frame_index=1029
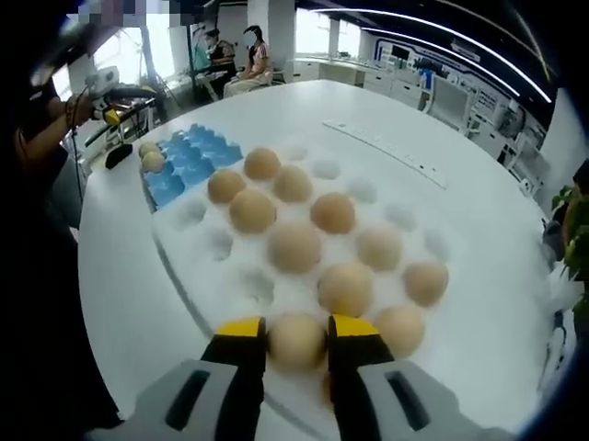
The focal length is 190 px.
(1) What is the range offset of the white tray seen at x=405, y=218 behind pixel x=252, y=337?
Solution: It's 10.4 cm farther away.
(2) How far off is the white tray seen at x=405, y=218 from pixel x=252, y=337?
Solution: Looks like 18.3 cm.
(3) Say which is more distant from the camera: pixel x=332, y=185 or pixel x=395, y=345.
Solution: pixel x=332, y=185
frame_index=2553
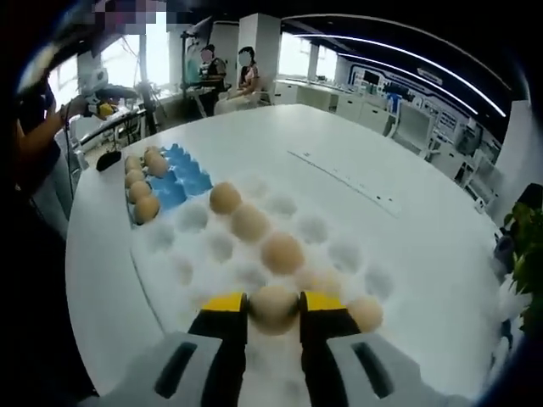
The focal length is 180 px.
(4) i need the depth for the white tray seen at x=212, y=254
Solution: Looks like 15.7 cm.
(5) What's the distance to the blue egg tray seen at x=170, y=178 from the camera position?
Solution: Approximately 23.6 cm.
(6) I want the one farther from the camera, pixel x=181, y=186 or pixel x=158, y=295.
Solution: I'd go with pixel x=181, y=186.
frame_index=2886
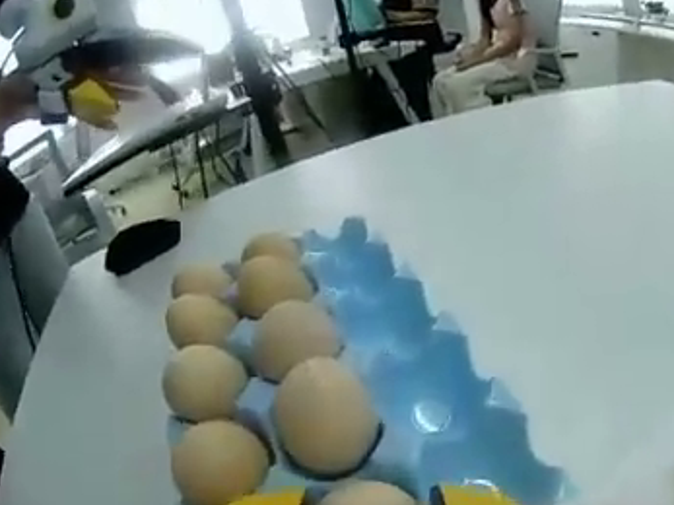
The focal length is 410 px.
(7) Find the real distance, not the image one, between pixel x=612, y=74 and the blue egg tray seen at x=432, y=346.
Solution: It's about 304.6 cm.
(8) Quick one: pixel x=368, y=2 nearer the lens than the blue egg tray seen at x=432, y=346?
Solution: no
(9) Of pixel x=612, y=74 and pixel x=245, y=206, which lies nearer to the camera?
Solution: Pixel x=245, y=206, by the look of it.
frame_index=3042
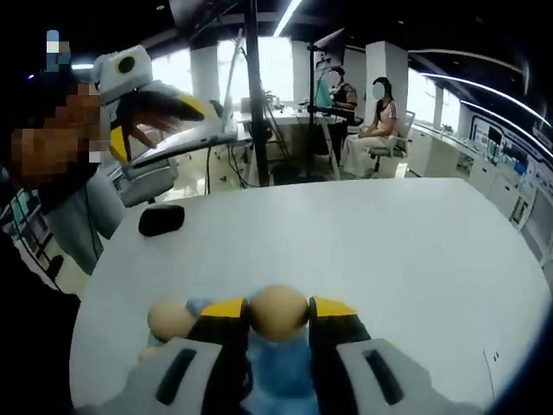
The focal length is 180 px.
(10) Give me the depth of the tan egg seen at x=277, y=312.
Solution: Estimated at 9.3 cm.
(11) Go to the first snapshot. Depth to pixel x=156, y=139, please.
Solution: Estimated at 38.5 cm.
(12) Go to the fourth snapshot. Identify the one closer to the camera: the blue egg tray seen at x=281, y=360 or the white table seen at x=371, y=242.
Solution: The blue egg tray is in front.
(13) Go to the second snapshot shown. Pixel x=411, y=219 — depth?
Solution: It's about 24.1 cm away.
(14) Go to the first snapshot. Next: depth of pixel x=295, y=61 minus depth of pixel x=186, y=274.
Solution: 220.1 cm more distance.
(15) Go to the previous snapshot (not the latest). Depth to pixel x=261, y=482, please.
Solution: Looks like 13.3 cm.
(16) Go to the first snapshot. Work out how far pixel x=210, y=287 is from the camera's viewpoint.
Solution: Roughly 13.6 cm.
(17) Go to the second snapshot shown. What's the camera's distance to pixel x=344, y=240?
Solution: 17.8 cm from the camera.
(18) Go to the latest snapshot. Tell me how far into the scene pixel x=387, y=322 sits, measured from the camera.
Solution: Maybe 14.3 cm.
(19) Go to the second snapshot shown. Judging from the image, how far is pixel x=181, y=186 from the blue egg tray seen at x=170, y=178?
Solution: I'd say 3.7 cm.
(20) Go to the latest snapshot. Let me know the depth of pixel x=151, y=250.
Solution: 23.8 cm, roughly.
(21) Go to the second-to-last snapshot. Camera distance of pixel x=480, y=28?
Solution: Close to 193.6 cm.
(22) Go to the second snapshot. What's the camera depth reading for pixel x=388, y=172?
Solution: Roughly 34.4 cm.
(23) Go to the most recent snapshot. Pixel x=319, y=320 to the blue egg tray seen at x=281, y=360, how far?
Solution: Best guess: 6.6 cm.
